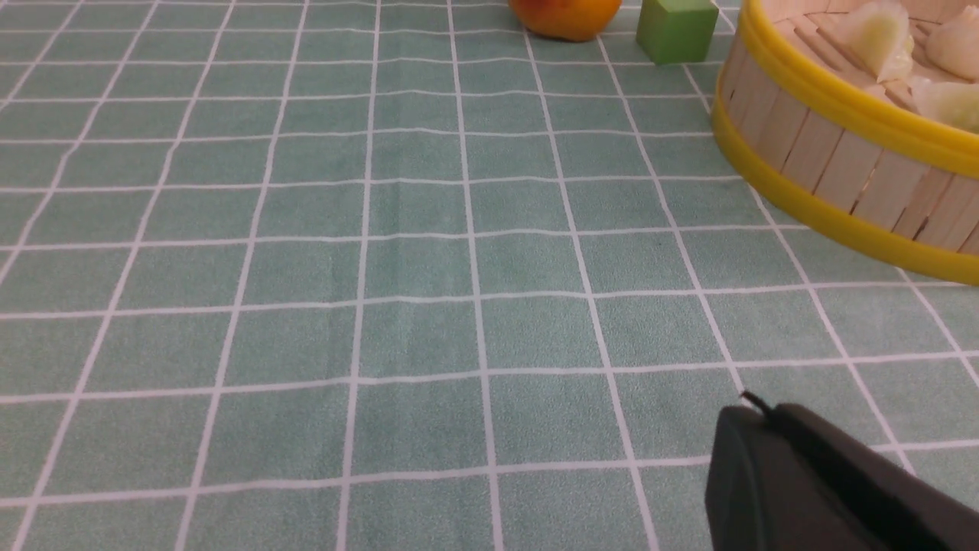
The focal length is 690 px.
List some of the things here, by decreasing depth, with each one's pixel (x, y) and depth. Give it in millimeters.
green block: [668, 31]; 418 mm
pale green food piece: [875, 44]; 378 mm
round wooden basket: [849, 155]; 299 mm

